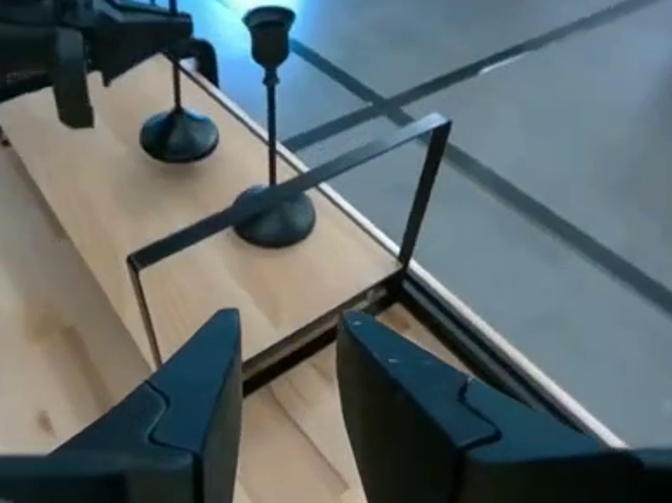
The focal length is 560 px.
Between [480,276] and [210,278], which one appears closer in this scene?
[210,278]

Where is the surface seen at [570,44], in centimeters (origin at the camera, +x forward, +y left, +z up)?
(243.7, -93.5, 84.4)

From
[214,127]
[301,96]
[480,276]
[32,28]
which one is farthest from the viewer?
[301,96]

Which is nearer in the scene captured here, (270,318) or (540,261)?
(270,318)

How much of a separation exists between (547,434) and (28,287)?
1.519 feet

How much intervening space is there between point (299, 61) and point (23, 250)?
194.6cm

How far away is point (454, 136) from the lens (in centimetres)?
196.4

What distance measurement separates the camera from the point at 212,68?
678 millimetres

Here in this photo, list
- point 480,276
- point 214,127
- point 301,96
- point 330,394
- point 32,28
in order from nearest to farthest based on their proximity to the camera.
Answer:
point 32,28 < point 330,394 < point 214,127 < point 480,276 < point 301,96

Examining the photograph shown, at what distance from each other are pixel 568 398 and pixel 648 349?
1196 millimetres

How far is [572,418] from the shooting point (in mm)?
396

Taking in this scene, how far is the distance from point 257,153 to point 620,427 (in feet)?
3.74

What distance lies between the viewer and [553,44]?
243.3cm

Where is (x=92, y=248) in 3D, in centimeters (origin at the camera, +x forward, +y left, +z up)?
(41.5, 19.0, 0.2)

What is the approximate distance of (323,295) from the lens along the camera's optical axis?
1.337 feet

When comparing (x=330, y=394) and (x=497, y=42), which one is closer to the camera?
(x=330, y=394)

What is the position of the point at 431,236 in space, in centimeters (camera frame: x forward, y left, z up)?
(164.2, -25.9, 4.2)

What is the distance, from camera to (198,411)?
6.5 cm

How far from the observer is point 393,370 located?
3.17 inches

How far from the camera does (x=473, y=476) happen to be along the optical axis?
0.06 m

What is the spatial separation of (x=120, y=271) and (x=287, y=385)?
150 millimetres

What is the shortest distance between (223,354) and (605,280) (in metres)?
1.66

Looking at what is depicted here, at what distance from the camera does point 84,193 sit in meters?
0.45
